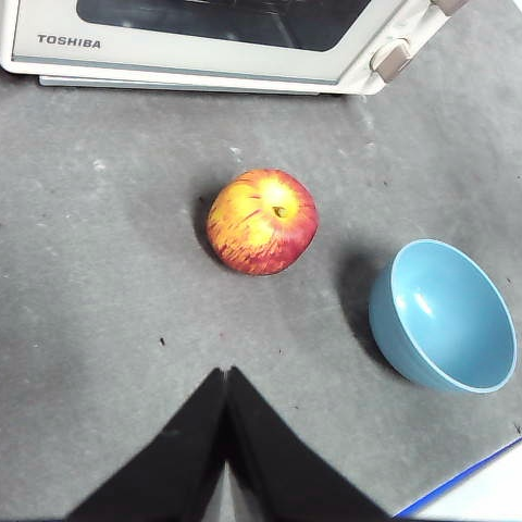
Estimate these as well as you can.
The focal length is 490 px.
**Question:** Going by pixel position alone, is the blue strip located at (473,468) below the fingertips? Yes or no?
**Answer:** Yes

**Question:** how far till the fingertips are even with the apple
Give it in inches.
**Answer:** Around 8.3 in

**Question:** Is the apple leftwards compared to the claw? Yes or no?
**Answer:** No

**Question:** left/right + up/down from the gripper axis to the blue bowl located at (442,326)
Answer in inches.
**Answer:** 7.2 in right and 5.2 in down

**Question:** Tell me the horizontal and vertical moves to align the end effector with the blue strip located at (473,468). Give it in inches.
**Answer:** 7.6 in right and 8.6 in down

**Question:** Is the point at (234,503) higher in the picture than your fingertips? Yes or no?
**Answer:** No

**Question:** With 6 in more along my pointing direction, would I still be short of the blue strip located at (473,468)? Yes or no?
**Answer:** Yes

